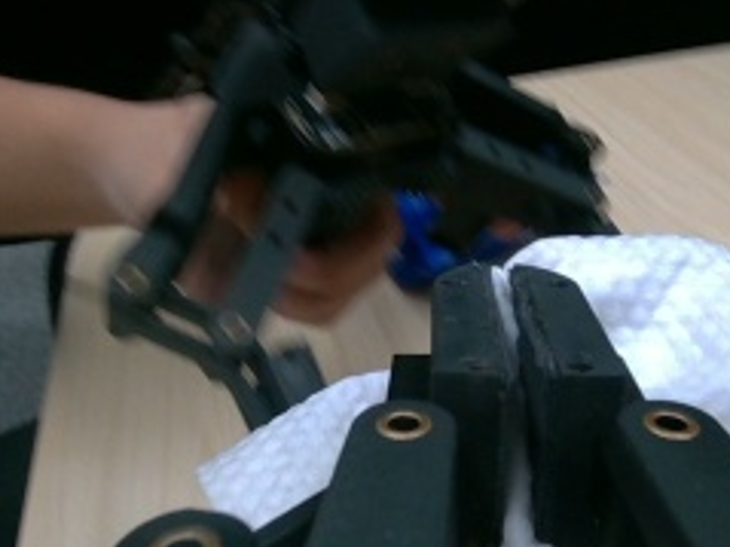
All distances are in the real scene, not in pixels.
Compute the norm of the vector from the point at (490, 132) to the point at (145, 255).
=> 110 mm
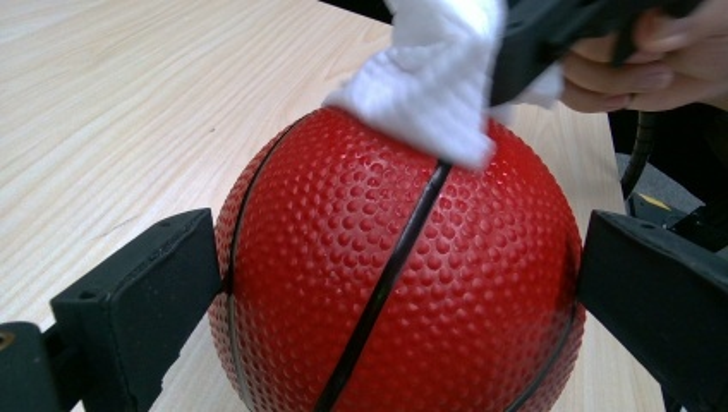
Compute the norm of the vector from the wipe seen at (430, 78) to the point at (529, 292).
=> 55 mm
